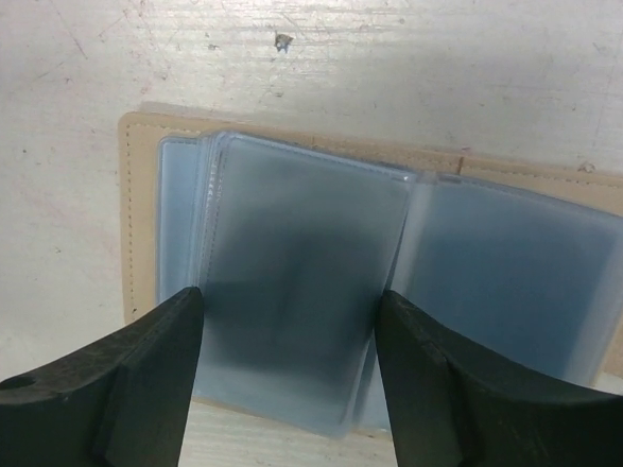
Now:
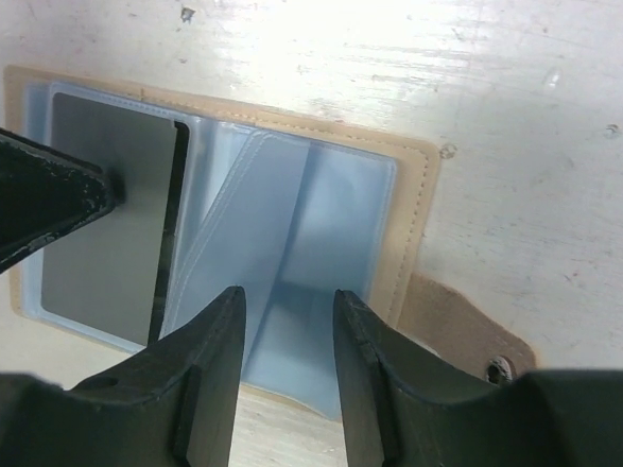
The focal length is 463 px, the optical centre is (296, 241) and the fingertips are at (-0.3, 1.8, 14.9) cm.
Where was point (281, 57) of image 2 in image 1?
[399, 84]
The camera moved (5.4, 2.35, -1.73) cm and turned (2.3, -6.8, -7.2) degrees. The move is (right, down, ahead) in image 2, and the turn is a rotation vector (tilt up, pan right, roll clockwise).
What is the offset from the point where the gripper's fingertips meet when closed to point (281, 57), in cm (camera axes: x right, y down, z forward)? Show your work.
Same point in image 1: (399, 84)
Lens distortion: small
Without the rotation = (399, 84) rotated by (-2.3, 6.8, 7.2) degrees = (475, 117)
Parallax in x = 475 − 281 = 194 px
Pixels from centre = 475 − 296 = 179 px
Depth = (focal length × move right − pixels from centre × move ahead) ÷ parallax = (463 × 5.4 − 179 × (-1.73)) ÷ 194 = (2500.2 − (-309.67)) ÷ 194 = 2809.87 ÷ 194 = 14.5 cm
Right of the camera = (x − centre x) × depth ÷ focal length = (281 − 296) × 14.5 ÷ 463 = -0.5 cm
Down from the camera = (y − centre y) × depth ÷ focal length = (57 − 241) × 14.5 ÷ 463 = -5.8 cm
Offset = (right, down, depth) − fingertips = (-0.5, -5.8, 14.5) − (-0.3, 1.8, 14.9) = (-0.2, -7.6, -0.4) cm
Would the fingertips close on that exact spot? no
